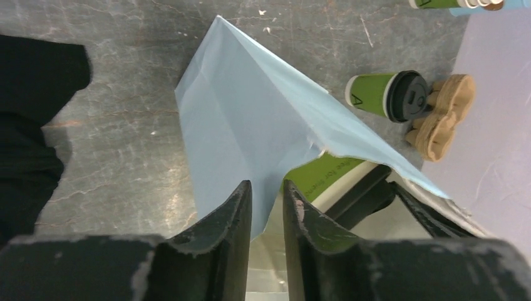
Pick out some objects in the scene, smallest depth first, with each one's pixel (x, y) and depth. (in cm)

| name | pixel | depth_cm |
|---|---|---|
| green paper cup | [323, 180] | 19.1 |
| black cloth | [38, 78] | 26.0 |
| green paper cup | [401, 97] | 42.5 |
| brown cardboard cup holder | [451, 100] | 61.3 |

